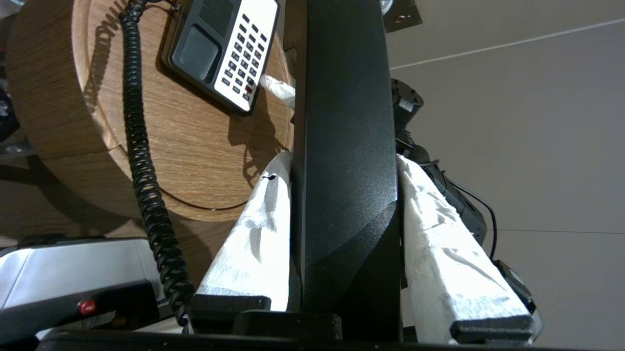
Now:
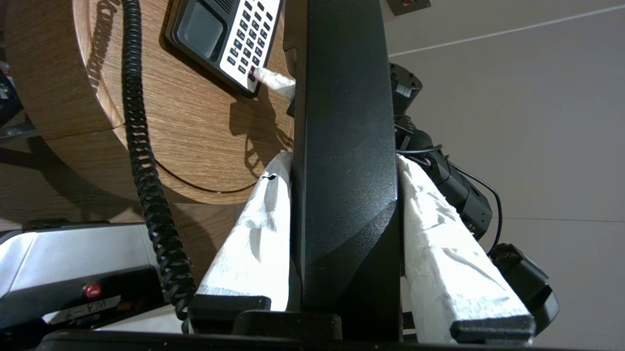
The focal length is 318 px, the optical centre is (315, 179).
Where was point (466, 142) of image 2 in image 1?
[459, 156]
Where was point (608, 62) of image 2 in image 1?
[595, 79]
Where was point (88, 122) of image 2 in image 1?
[84, 144]
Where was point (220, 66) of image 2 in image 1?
[215, 87]
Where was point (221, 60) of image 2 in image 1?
[216, 82]
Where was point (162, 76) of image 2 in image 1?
[158, 98]
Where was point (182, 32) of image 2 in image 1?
[178, 56]
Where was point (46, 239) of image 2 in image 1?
[41, 255]
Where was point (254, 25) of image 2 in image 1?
[248, 46]
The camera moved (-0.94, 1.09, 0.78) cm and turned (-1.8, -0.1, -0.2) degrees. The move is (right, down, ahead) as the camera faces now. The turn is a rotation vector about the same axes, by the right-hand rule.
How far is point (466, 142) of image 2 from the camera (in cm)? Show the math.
Same point in image 1: (459, 156)
Lens distortion: small
Corrected for the turn = (459, 156) rotated by (1.8, 0.1, 0.2) degrees = (460, 146)
Disparity in x = 460 − 466 = -6 px, too small to triangulate
Estimated depth ≈ 83.4 cm
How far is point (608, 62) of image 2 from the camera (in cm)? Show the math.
Same point in image 1: (595, 79)
Lens distortion: small
Corrected for the turn = (595, 79) rotated by (1.8, 0.1, 0.2) degrees = (599, 69)
Disparity in x = 599 − 608 = -9 px, too small to triangulate
Estimated depth ≈ 70.1 cm
